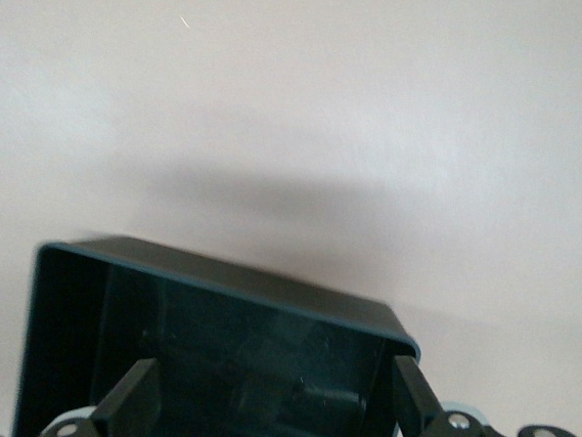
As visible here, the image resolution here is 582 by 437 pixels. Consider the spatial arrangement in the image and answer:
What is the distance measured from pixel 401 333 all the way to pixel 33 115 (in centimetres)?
43.4

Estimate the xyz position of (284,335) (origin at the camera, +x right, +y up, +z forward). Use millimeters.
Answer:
(-6, -118, 401)

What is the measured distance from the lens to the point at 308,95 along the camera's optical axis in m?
0.384

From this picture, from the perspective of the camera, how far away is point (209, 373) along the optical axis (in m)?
0.417

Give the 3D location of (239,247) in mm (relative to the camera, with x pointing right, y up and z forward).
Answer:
(-53, -30, 412)

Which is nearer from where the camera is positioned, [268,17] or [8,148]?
[268,17]

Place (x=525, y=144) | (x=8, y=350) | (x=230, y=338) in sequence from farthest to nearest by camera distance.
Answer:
(x=8, y=350)
(x=230, y=338)
(x=525, y=144)

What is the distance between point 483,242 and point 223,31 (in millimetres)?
326

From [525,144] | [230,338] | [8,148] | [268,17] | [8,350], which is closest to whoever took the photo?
[525,144]

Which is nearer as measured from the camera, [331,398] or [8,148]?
[331,398]

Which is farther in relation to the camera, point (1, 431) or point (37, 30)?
point (1, 431)

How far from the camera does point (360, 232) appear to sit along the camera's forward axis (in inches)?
15.38

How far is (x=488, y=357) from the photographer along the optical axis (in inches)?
15.12

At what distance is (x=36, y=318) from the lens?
33.1 centimetres

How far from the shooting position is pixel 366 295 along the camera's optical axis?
15.62 inches

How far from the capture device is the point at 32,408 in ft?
1.123

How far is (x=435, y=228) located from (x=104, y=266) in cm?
33.4

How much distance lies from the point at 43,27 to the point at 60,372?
34.9cm

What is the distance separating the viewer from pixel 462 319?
1.260 ft

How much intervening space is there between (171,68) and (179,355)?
29.7cm

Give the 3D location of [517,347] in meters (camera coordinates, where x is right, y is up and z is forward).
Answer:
(0.222, -0.127, 0.379)

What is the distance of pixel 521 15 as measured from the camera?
1.142ft

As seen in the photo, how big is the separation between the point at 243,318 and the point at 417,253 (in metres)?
0.186
